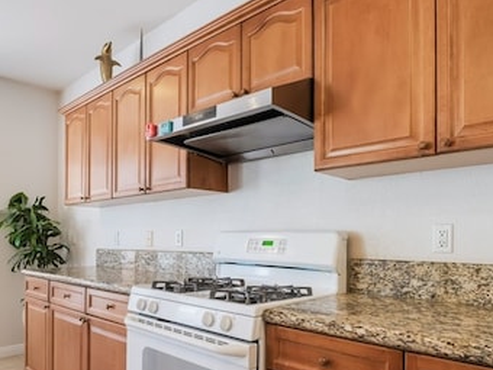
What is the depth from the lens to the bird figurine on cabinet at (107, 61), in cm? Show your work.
Edge pixels: (102, 46), (112, 77)
Actual size parallel to the image plane ≈ 24.0 cm
Apparent size = sqrt((112 - 102)^2 + (77 - 46)^2) = 33 px
Focal length ≈ 390 px
Distance from the camera = focal length * actual size / apparent size = 390 * 24.0 / 33 = 283.6 cm
